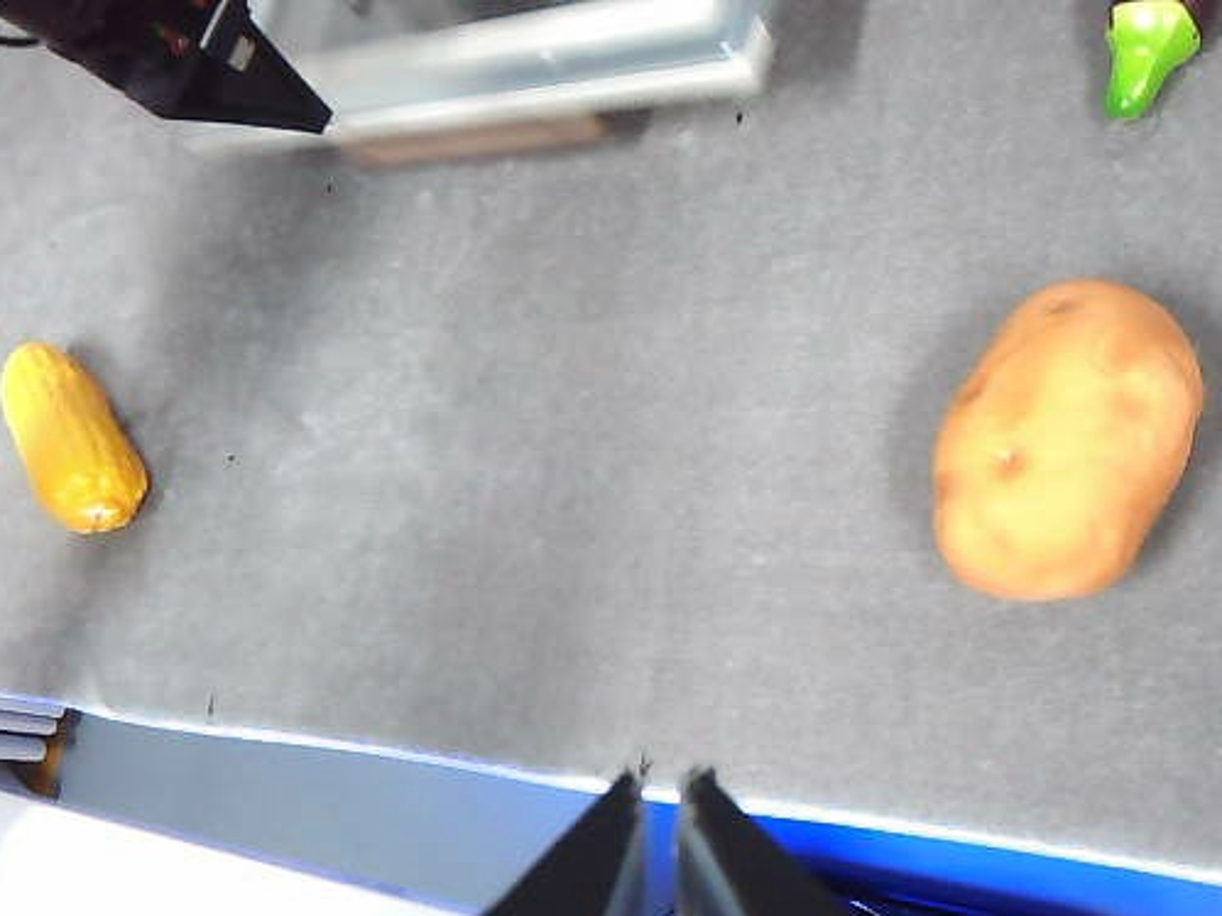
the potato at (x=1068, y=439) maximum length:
9 cm
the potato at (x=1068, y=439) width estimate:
6 cm
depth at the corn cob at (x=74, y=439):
52 cm
